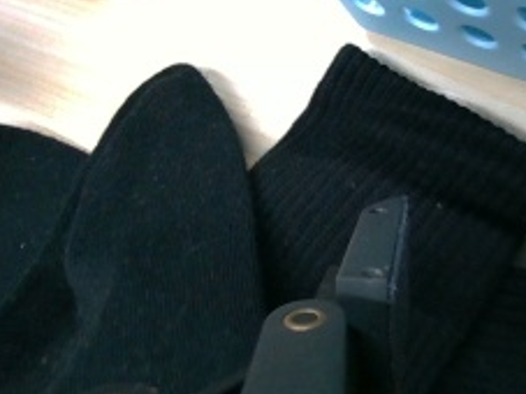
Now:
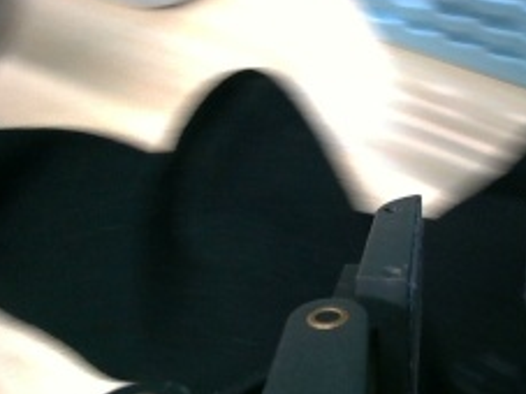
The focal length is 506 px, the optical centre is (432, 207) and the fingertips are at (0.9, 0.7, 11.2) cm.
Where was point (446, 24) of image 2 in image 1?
[430, 6]
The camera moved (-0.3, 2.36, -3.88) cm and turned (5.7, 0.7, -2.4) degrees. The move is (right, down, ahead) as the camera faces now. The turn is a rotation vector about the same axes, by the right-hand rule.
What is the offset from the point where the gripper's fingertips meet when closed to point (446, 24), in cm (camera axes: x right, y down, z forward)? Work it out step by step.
In image 1: (430, 6)
Lens distortion: small
Without the rotation = (430, 6) rotated by (-5.7, -0.7, 2.4) degrees = (431, 62)
Disparity in y = 62 - 24 = 38 px
Pixels from centre = 62 - 207 = -145 px
Depth = (focal length * move down - pixels from centre * move ahead) / disparity = (506 * 2.36 - (-145) * (-3.88)) / 38 = (1194.16 - 562.6) / 38 = 631.56 / 38 = 16.6 cm
Right of the camera = (x - centre x) * depth / focal length = (446 - 432) * 16.6 / 506 = 0.5 cm
Down from the camera = (y - centre y) * depth / focal length = (24 - 207) * 16.6 / 506 = -6.0 cm
From the fingertips = (right, down, depth) - fingertips = (0.5, -6.0, 16.6) - (0.9, 0.7, 11.2) = (-0.4, -6.7, 5.4) cm
Is that point where the fingertips would close? no
